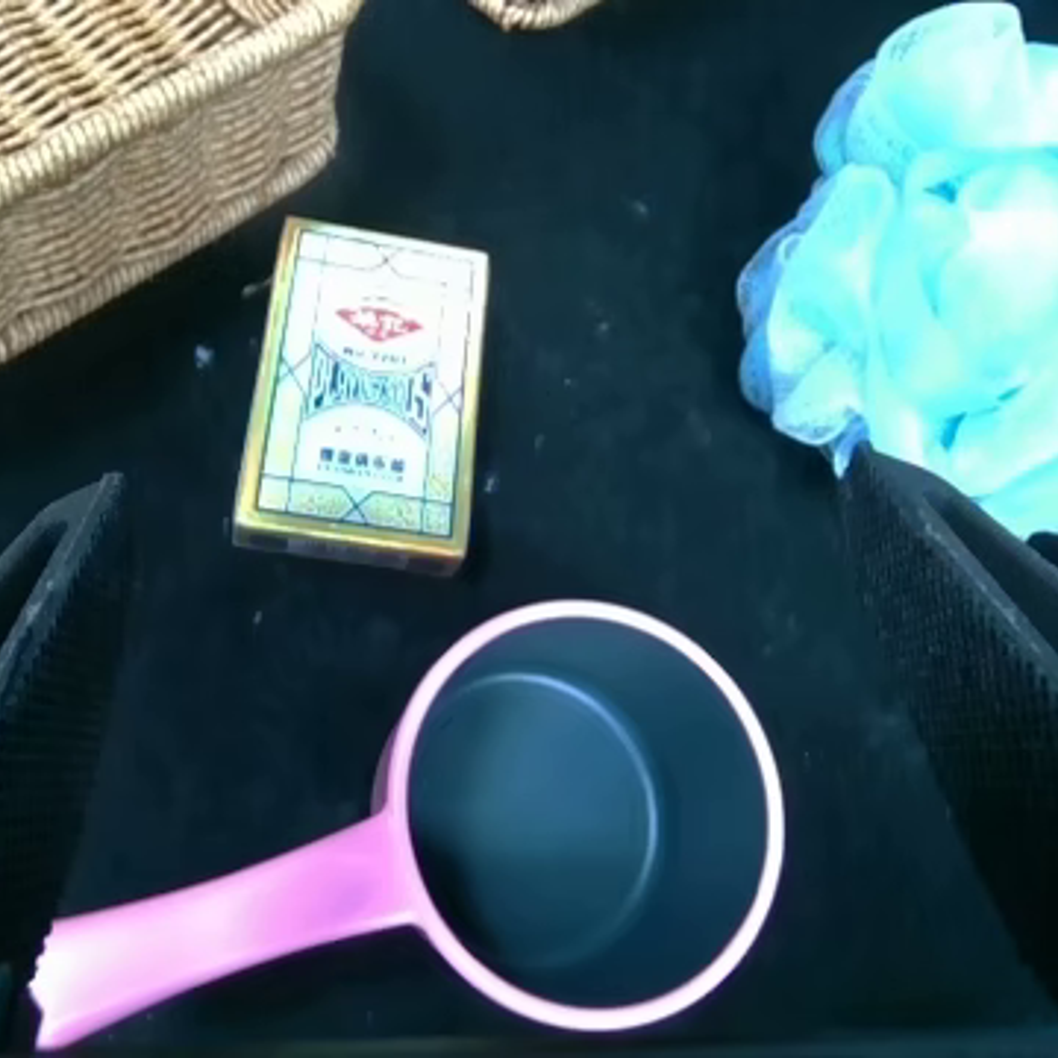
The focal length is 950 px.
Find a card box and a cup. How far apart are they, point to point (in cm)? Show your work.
Card box: pixel (365, 389), depth ≈ 25.8 cm
Cup: pixel (583, 809), depth ≈ 24.9 cm
Difference across the image ≈ 12.5 cm
Depth difference = 25.8 - 24.9 = 0.9 cm
Distance = sqrt(difference across the image^2 + depth difference^2) = sqrt(12.5^2 + 0.9^2) = 12.5 cm
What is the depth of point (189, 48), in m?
0.298
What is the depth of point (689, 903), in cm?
22.5
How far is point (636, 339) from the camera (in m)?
0.302
